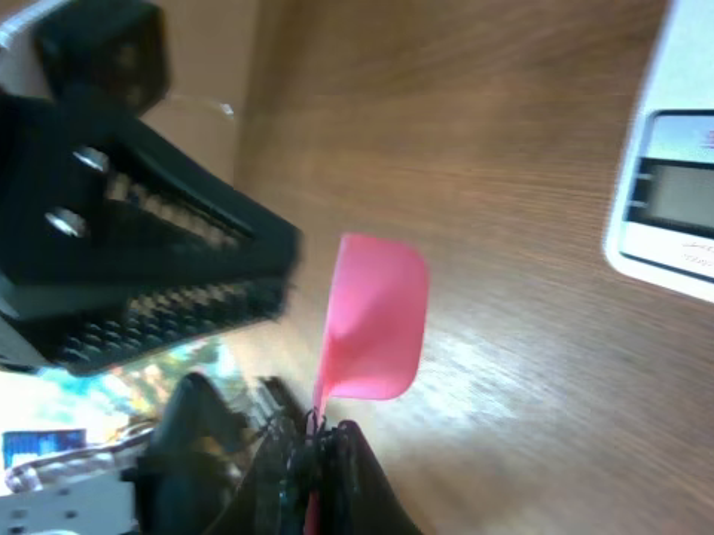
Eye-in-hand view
Q1. What distance separates the spot at pixel <598, 454> from the camera?
A1. Approximately 0.217 m

Q2. Can you tell how far the spot at pixel <24, 46> is from the camera?
A2. Approximately 0.144 m

Q3. Quick check: how far is the spot at pixel <598, 454> from the spot at pixel <674, 245>?
A3. Approximately 0.097 m

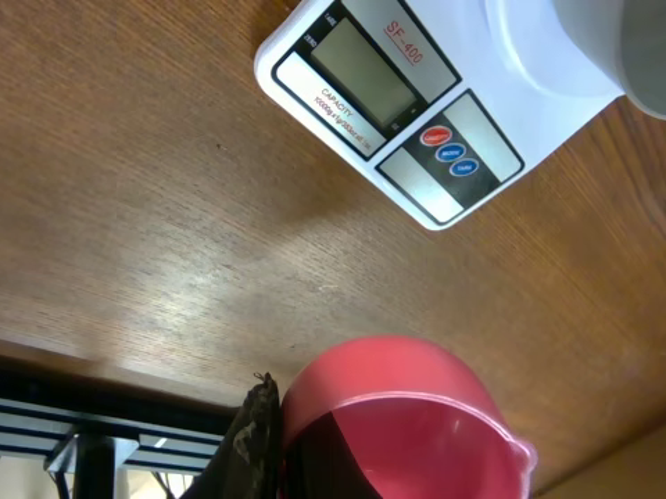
Q4. What distance separates the spot at pixel <107, 473> from the camera?
A4. Approximately 0.283 m

Q5. Can you tell how far the spot at pixel <545, 101> is from the camera?
A5. Approximately 0.227 m

Q6. Quick check: how far is the spot at pixel <360, 275> from the spot at pixel <343, 215>?
A6. Approximately 0.053 m

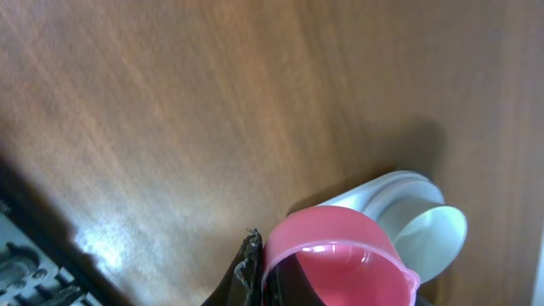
Q7. What distance separates the spot at pixel <146, 23> from the camera?
A7. Approximately 0.237 m

Q8. Can you tell how far the spot at pixel <295, 115> is from the camera?
A8. Approximately 0.312 m

Q9. Quick check: how far is the spot at pixel <522, 139> from the spot at pixel <309, 19>?
A9. Approximately 0.438 m

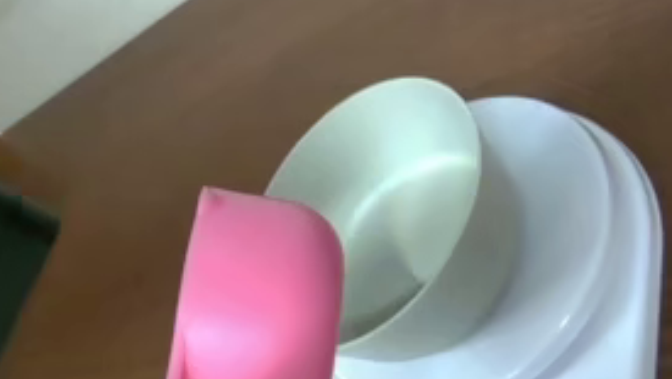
Q10. What distance separates the spot at pixel <62, 81> from the camera?
A10. Approximately 0.936 m

Q11. Can you tell how far the spot at pixel <292, 177> is from the camera?
A11. Approximately 0.370 m

Q12. Quick check: how far is the spot at pixel <101, 20> from the spot at pixel <191, 47>?
A12. Approximately 0.168 m

